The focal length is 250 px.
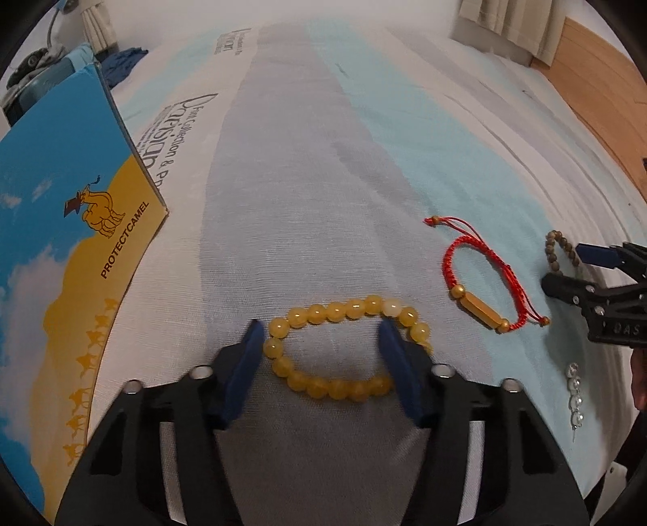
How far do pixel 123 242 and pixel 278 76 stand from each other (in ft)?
1.159

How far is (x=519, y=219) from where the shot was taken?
0.518 feet

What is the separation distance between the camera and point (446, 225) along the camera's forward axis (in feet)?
0.486

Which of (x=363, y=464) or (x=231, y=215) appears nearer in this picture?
(x=363, y=464)

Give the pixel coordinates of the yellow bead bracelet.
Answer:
[344,347]

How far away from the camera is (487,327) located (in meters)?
0.114

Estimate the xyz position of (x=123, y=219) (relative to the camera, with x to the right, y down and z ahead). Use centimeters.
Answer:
(-11.3, -2.7, 10.6)

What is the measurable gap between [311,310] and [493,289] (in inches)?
4.29

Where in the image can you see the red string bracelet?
(483,278)

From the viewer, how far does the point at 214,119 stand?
229 mm

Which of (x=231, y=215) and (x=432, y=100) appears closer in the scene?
(x=231, y=215)

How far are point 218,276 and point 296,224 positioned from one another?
5.4 cm

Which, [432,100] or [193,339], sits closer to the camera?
[193,339]

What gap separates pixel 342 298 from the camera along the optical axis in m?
0.122

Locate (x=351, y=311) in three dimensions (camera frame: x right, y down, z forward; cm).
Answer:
(1.4, 2.2, 11.6)

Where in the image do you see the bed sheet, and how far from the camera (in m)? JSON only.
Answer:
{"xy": [282, 161], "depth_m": 0.179}

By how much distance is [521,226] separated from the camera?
0.506 feet

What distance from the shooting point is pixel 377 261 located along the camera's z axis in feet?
0.437

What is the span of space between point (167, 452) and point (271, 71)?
0.493m

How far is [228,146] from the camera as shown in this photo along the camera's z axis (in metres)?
0.193
